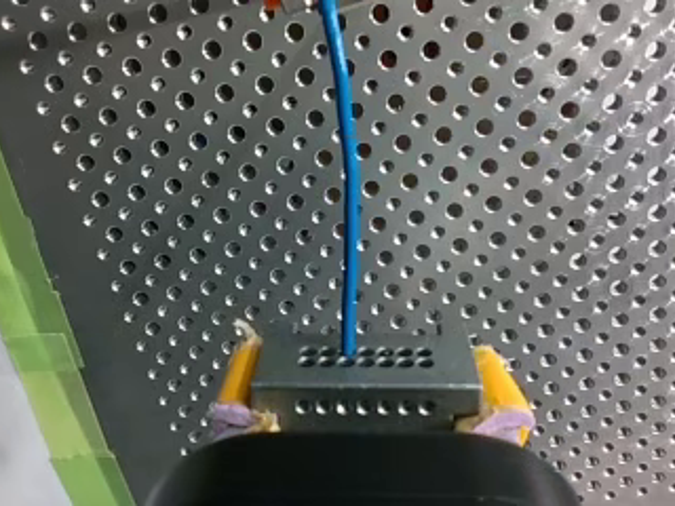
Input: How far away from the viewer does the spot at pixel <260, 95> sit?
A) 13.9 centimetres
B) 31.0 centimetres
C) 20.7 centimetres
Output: B)
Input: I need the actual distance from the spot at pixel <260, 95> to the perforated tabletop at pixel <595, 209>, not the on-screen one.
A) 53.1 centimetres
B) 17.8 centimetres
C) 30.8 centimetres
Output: B)
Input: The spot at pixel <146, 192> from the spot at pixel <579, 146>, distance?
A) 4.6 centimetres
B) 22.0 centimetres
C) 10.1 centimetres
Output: B)
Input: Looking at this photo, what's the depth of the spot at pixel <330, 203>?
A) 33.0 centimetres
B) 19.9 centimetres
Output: A)
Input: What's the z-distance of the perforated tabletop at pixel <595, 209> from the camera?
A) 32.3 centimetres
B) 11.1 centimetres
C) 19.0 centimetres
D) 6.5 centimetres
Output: A)
